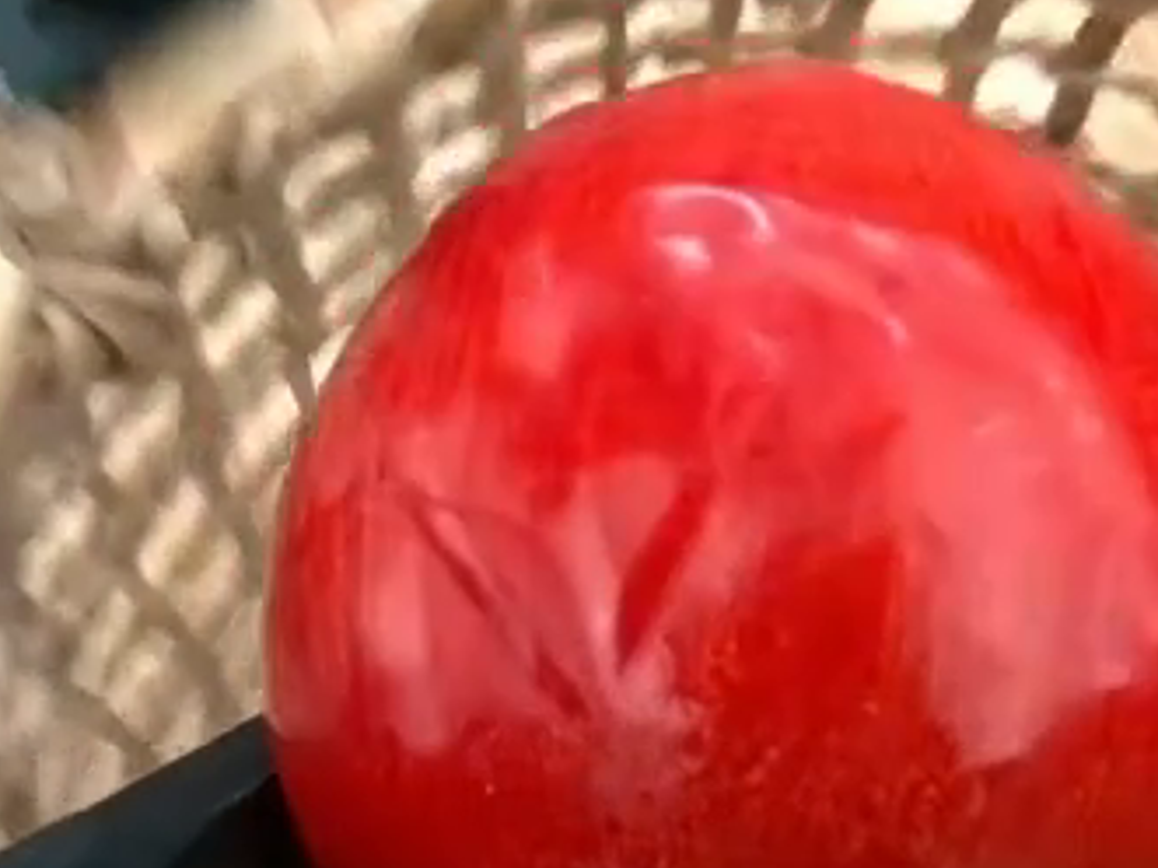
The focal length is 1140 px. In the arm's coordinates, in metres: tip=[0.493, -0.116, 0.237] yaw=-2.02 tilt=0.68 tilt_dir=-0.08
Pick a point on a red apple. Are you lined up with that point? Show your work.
Red apple: pixel (792, 544)
Going straight down, the gripper lands at: (780, 705)
Error right in the image ≈ 0.010 m
Error up in the image ≈ 0.005 m
Image right, in the arm's axes = (cos(yaw), sin(yaw)) = (cos(-2.02), sin(-2.02)) = (-0.434, -0.901)
Image up, in the arm's axes = (-sin(yaw), cos(yaw)) = (0.901, -0.434)
Move = error right × image right + error up × image up = 0.010 × (-0.434, -0.901) + 0.005 × (0.901, -0.434) = (0.000, -0.011) m
Target = tip + move = (0.493, -0.116) + (0.000, -0.011) = (0.493, -0.127) m
Length of the move = √(0.000² + (-0.011)²) = 0.011 m
Lined up (within 0.02 m)? 0.011 < 0.02, so yes
